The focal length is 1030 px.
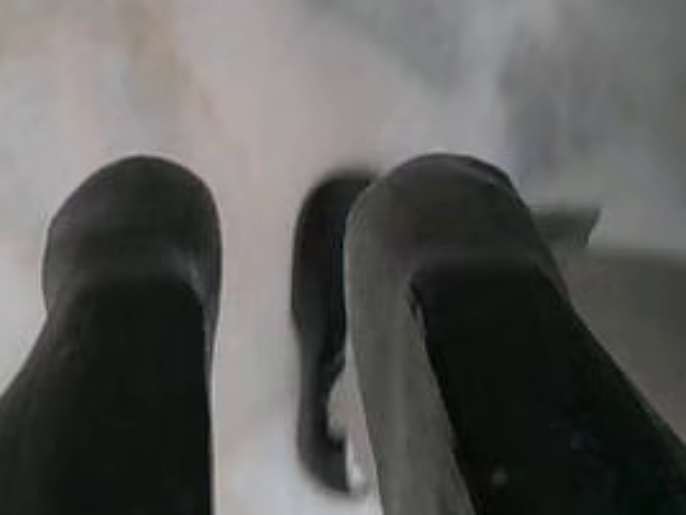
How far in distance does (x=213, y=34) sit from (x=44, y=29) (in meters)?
0.10

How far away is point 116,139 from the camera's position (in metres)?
0.59

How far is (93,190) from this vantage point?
0.09m

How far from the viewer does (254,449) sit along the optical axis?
0.61 m

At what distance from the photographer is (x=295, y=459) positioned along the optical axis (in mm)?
620

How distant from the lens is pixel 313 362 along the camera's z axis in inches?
23.80

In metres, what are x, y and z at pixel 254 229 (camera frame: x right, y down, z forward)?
(-0.053, -0.016, 0.608)

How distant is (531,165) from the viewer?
629mm

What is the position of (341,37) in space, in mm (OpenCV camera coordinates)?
(-1, -131, 608)

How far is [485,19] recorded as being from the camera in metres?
0.62

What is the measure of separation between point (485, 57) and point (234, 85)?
15.1cm

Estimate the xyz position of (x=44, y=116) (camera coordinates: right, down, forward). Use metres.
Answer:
(-0.176, -0.082, 0.586)

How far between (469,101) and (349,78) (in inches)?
2.89

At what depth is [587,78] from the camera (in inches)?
24.79

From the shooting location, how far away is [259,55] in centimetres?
60.1
